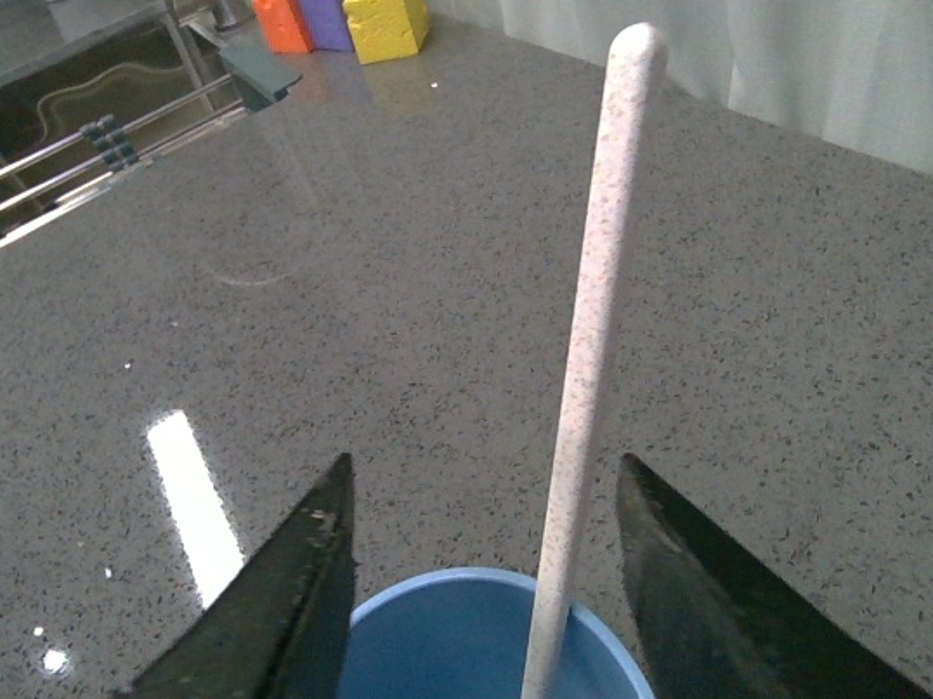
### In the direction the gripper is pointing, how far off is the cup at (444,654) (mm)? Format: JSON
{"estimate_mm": 29}

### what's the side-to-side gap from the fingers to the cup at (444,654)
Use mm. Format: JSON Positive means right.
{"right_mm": -1}

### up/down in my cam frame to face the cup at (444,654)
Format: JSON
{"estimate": "down"}

